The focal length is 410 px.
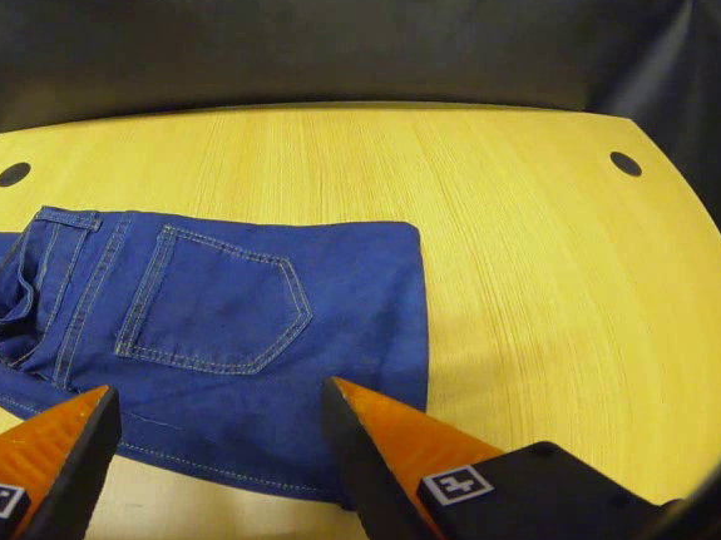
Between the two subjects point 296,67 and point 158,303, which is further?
point 296,67

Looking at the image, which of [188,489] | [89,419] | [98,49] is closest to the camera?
[89,419]

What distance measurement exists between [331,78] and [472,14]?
0.220 metres

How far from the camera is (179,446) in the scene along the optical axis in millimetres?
222

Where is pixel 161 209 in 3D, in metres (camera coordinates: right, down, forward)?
(-0.210, -0.072, 0.383)

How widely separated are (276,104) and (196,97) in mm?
118

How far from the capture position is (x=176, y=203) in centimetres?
39.0

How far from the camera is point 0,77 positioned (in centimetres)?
33.5

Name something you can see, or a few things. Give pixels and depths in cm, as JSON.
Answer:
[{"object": "yellow table", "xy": [542, 264], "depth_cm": 36.4}, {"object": "back pocket", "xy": [216, 301], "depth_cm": 27.8}]

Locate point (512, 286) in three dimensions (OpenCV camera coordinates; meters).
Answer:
(0.140, 0.020, 0.348)

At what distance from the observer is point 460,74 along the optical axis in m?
0.487

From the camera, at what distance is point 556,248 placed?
1.239 ft

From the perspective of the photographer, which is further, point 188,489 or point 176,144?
point 176,144

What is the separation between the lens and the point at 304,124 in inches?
19.59

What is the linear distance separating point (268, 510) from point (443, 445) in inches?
6.66

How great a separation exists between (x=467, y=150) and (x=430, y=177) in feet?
0.274

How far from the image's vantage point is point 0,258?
27.4 cm

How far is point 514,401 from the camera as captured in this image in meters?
0.280
